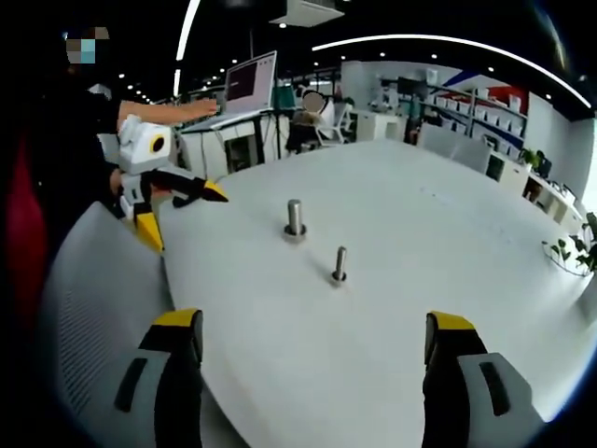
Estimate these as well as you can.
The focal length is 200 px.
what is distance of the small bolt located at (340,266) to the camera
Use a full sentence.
Relative to the camera, the small bolt located at (340,266) sits at a depth of 0.227 m.
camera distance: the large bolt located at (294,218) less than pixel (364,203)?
Yes
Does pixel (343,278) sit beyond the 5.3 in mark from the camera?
Yes
